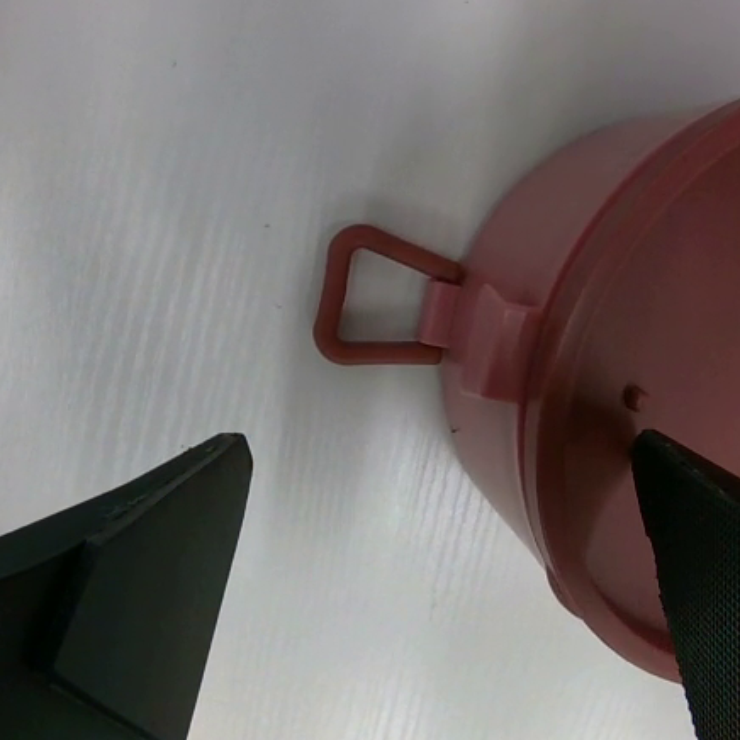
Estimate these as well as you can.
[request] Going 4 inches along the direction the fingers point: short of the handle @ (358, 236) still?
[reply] No
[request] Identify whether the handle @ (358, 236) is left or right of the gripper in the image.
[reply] Left
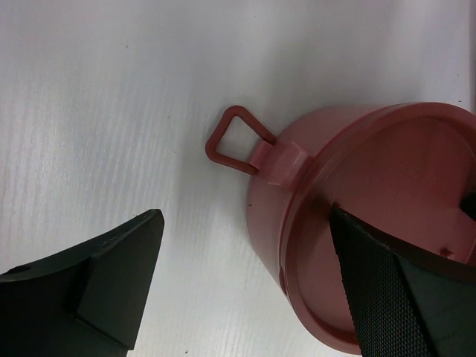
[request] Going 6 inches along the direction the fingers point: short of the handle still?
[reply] No
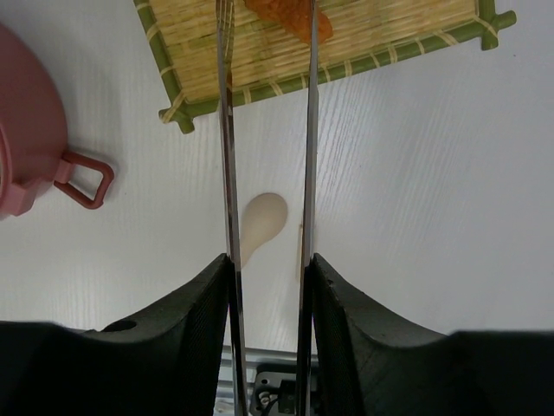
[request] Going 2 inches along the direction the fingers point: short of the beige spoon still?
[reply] Yes
